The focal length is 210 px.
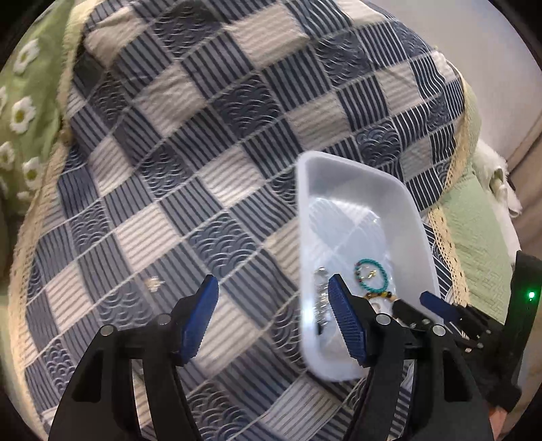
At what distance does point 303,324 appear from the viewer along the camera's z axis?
162 millimetres

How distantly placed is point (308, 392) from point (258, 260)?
0.177 metres

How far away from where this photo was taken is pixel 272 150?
284 mm

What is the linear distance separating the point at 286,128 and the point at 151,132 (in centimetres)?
18.7

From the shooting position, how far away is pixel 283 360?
19.9cm

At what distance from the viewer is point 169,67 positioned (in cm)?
17.9

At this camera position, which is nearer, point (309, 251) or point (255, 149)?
point (309, 251)

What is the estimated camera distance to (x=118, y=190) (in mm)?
256

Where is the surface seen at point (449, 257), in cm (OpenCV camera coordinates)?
(34.5, 6.0, 29.2)

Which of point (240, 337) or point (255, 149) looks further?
point (255, 149)

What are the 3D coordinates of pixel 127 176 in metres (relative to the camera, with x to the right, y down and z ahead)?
(-0.224, -0.078, 0.265)

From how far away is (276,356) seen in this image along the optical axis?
20.0 centimetres

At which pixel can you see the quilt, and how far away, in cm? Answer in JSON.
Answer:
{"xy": [203, 136], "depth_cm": 25.6}

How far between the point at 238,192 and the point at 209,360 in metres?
0.227

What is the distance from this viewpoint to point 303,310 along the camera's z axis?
0.553 ft

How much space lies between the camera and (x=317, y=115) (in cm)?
25.0

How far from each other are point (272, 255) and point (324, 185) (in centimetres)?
14.3

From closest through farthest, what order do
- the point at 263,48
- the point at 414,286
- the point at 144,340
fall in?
the point at 144,340
the point at 263,48
the point at 414,286
